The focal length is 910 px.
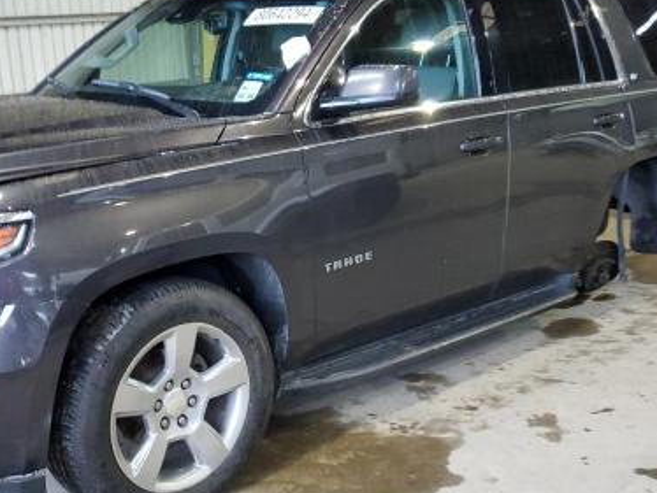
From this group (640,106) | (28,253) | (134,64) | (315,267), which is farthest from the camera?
(640,106)

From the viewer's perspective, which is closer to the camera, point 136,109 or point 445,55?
point 136,109

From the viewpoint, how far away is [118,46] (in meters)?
3.71

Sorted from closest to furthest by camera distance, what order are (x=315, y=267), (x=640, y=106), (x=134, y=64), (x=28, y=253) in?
(x=28, y=253) → (x=315, y=267) → (x=134, y=64) → (x=640, y=106)

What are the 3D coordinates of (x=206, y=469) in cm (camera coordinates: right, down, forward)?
(-38, 70, 281)

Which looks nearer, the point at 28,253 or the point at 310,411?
the point at 28,253

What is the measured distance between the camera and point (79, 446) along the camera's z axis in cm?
244

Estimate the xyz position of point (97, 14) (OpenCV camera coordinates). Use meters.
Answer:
(-2.54, -2.55, 9.78)

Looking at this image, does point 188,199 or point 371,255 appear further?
point 371,255

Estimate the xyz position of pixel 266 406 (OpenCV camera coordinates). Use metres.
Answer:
(-0.20, 0.52, 2.95)

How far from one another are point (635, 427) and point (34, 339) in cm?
223

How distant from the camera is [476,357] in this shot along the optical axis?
13.6 feet

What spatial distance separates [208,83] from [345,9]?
539 millimetres

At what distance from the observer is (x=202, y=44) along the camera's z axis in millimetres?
3553

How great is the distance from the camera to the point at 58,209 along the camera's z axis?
229cm

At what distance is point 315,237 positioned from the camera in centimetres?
295

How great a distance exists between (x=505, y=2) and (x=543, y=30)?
0.27m

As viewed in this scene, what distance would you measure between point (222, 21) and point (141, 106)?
0.66 meters

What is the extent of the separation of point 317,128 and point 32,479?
139 cm

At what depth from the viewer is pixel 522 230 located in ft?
12.5

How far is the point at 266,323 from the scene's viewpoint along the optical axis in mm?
3002

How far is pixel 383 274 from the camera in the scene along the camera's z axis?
3.23 metres

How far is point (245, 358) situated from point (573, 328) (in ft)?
7.30
